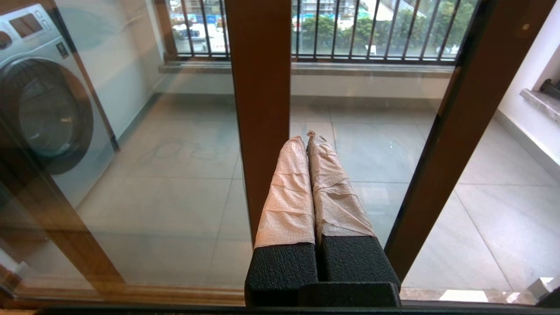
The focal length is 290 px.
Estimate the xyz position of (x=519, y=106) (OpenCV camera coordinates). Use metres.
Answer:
(1.604, -0.378, 1.853)

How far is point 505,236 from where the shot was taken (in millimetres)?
1287

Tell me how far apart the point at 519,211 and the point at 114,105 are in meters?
1.78

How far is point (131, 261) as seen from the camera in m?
0.81

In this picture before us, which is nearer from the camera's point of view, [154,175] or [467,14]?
[467,14]

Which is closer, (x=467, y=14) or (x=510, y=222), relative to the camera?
(x=467, y=14)

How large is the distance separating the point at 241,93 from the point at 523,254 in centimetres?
146.7

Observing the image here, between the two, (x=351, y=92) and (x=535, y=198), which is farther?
(x=535, y=198)

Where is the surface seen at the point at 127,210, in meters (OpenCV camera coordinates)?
(-0.349, 0.109, 0.652)

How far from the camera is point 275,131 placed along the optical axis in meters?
0.47

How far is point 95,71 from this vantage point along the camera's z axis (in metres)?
0.44

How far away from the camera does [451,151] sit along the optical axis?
563 mm

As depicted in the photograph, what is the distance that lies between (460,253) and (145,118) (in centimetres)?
134.9

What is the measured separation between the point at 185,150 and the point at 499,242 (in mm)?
1439

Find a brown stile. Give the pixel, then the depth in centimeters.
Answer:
(260, 110), 44.6 centimeters

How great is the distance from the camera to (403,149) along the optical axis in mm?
576

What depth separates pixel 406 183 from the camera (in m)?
0.64

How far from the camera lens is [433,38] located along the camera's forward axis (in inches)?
17.05
